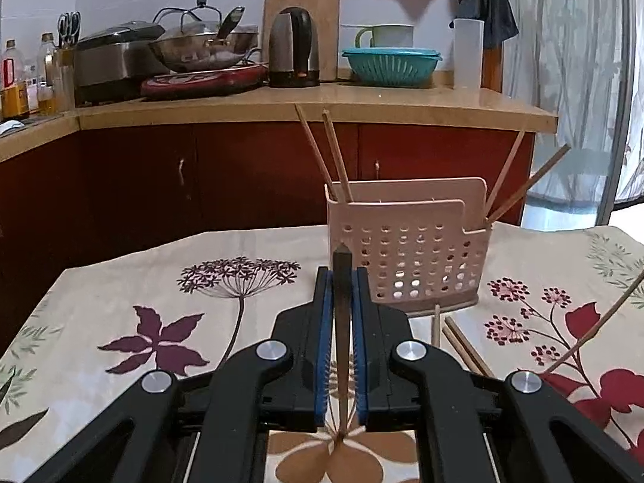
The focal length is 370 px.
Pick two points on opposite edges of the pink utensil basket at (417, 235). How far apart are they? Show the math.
Physical size ≈ 15.6 cm
Edges: (407, 180), (411, 314)
Apparent size = sqrt((411 - 407)^2 + (314 - 180)^2) = 134 px
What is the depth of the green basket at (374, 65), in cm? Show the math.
Physical size ≈ 24.0 cm
Edges: (350, 67), (435, 67)
Apparent size = 435 - 350 = 85 px
Depth = focal length * physical size / apparent size = 370 * 24.0 / 85 = 104.5 cm
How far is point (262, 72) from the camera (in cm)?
102.3
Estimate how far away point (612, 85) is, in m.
1.29
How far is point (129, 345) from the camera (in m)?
0.33
